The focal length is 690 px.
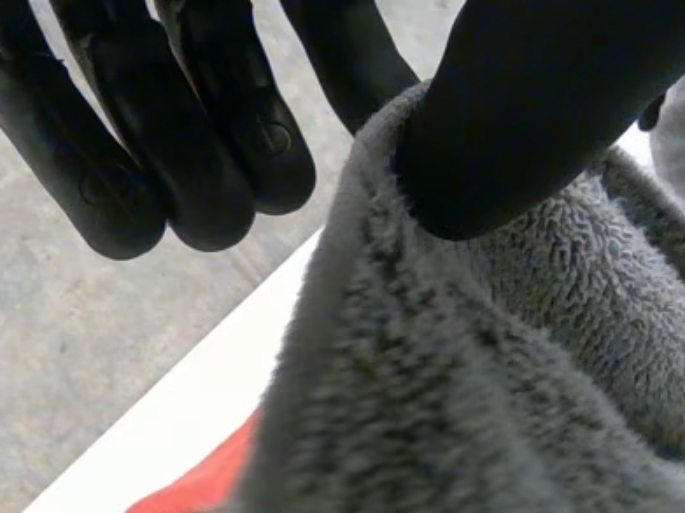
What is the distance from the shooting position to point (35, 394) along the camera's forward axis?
2.267ft

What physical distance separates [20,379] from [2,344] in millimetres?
41

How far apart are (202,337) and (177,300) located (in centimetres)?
5.3

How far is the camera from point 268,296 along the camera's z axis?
76.6cm

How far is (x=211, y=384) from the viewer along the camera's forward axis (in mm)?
686

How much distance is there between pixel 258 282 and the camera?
80.2 centimetres

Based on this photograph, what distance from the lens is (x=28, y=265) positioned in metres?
0.675

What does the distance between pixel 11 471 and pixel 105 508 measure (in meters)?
0.143

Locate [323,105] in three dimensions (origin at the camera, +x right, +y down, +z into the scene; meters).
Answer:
(-0.024, -0.179, 0.818)

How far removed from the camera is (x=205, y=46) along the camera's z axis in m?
0.132

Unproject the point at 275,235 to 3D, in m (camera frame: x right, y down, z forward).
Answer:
(-0.079, -0.025, 0.807)

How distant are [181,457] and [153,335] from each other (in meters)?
0.174

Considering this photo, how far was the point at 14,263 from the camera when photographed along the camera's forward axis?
0.668 m

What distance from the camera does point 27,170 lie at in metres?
0.664

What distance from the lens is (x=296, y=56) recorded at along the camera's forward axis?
795 mm

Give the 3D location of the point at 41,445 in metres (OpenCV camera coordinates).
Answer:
(-0.317, 0.200, 0.698)
